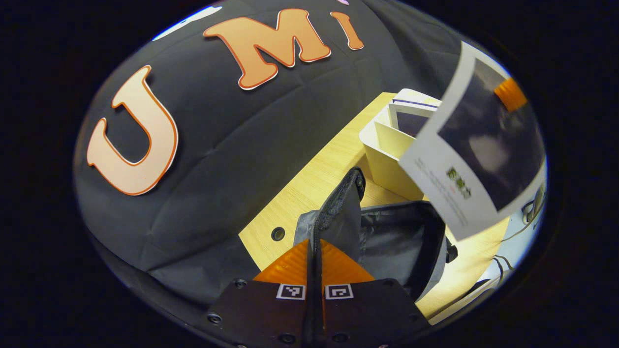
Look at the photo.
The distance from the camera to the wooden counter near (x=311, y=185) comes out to 59.0 cm.
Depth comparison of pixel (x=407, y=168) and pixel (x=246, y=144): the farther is pixel (x=246, y=144).
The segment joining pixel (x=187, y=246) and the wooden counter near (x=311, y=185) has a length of 54.3 cm.
